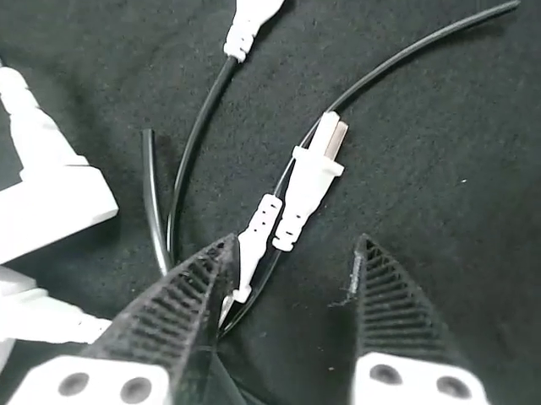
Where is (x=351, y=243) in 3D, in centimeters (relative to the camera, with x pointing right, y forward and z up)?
(3.4, 15.4, -1.9)

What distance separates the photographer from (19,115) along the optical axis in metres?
0.134

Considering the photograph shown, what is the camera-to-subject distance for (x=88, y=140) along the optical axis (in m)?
0.153

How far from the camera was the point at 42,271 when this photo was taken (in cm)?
15.0

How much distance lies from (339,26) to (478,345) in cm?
14.0

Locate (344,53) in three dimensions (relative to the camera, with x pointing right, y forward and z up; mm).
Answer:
(32, 158, 59)

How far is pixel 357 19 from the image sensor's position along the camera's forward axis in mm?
159

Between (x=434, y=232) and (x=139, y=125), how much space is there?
0.126 metres

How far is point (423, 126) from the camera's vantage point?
0.157 meters

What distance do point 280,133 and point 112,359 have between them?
0.336ft

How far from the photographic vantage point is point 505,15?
0.526 feet

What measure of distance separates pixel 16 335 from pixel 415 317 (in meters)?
0.123

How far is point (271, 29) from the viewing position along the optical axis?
0.158 meters

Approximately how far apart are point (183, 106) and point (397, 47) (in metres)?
0.091

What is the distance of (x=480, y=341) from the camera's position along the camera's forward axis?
153 millimetres

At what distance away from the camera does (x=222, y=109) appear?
15.5 centimetres

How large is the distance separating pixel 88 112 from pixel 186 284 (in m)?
0.090

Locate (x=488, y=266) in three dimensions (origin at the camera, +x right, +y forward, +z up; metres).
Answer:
(0.089, 0.154, -0.028)
